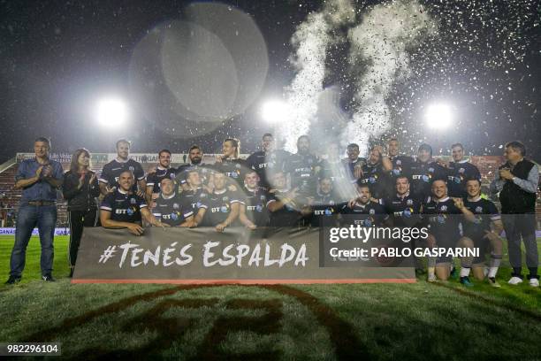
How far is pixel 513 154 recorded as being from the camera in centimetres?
611

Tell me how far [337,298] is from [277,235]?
1.53 m

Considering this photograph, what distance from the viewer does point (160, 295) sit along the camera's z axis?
15.2ft

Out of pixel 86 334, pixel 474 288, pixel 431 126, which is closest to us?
pixel 86 334

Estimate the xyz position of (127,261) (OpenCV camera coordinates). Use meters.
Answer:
(-2.36, 1.34, 5.50)

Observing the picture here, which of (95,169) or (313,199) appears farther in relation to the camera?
(95,169)

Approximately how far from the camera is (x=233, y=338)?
10.4ft

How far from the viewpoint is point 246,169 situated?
7.04 m

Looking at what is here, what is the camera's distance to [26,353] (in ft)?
9.49

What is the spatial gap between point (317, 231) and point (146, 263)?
9.53ft

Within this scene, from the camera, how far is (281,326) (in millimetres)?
3492

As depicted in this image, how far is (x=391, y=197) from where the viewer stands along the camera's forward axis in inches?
265

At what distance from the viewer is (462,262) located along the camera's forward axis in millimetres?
5617

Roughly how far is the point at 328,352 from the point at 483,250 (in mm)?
4403

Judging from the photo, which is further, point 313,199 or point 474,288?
point 313,199

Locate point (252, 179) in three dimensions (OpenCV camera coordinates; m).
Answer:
(-0.37, -0.03, 6.76)

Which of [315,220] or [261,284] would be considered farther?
[315,220]

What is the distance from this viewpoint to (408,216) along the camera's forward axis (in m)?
6.25

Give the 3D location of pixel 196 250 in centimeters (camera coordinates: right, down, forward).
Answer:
(-123, 117, 557)

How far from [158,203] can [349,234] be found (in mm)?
3723

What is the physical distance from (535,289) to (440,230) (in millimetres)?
1576

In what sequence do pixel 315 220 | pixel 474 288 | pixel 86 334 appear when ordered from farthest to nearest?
pixel 315 220, pixel 474 288, pixel 86 334

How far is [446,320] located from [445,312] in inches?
11.3
